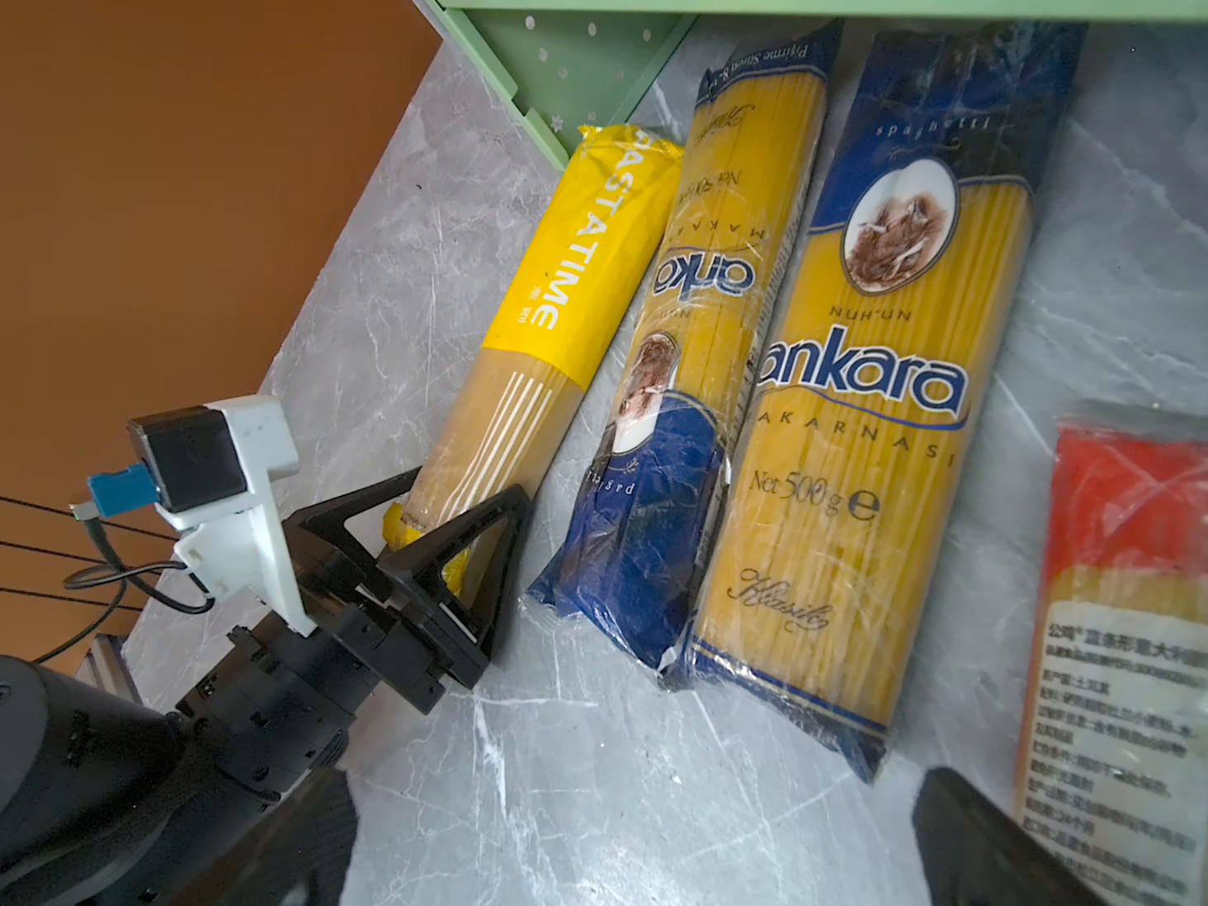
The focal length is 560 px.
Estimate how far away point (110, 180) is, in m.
0.460
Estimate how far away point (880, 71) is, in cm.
23.5
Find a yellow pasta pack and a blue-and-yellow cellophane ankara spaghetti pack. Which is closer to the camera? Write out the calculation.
Yellow pasta pack: at (877, 359), depth ≈ 19.2 cm
Blue-and-yellow cellophane ankara spaghetti pack: at (624, 568), depth ≈ 21.3 cm
Depths: 19.2 < 21.3
Answer: yellow pasta pack
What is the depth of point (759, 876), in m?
0.187
